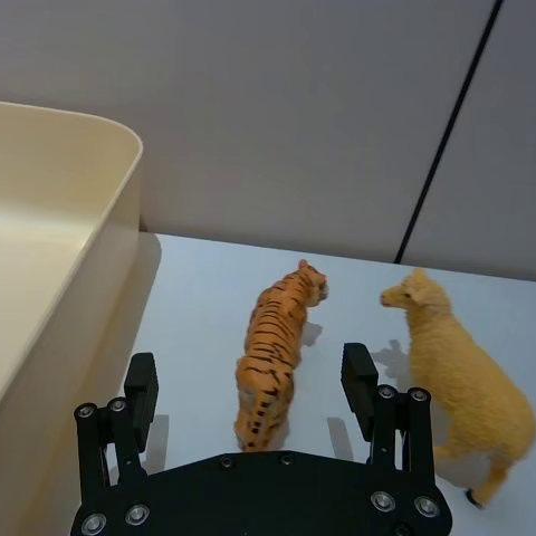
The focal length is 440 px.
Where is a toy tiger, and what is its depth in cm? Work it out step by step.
Location: (277, 336)
Edges: (244, 346), (298, 363)
Size in the image = √((298 − 244)² + (363 − 346)²) = 57 px
Actual size ≈ 2.5 cm
Distance from the camera = focal length × actual size / size in the image = 440 × 2.5 / 57 = 19.3 cm
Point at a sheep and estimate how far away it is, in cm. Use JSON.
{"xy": [463, 384], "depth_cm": 17.4}
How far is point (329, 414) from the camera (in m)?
0.235
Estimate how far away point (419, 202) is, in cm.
32.5
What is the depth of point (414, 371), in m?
0.206
